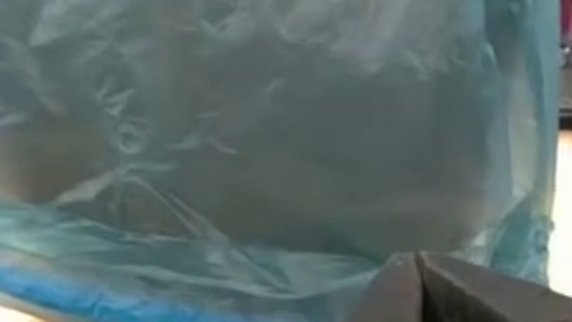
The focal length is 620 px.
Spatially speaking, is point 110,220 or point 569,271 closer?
point 110,220

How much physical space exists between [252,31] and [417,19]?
44mm

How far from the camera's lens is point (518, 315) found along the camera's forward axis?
64mm

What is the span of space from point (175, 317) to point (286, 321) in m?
0.03

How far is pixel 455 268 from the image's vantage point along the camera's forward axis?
0.09 metres

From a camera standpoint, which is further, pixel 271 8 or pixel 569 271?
pixel 569 271

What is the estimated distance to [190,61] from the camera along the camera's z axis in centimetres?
16.9

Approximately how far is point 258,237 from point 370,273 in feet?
0.11

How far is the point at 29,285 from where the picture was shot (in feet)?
0.60

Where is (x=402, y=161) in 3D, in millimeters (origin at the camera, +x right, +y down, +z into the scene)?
(32, 0, 168)

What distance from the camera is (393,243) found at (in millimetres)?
173

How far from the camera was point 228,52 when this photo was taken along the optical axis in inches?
6.59

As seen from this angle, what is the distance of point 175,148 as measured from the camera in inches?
6.94

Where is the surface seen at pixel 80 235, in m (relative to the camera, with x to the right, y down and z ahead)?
(-0.059, 0.022, 0.186)

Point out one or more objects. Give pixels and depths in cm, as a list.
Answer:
- bin (249, 139): 17.3 cm

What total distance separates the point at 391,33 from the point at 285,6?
29 mm

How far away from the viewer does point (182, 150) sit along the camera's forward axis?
176 mm
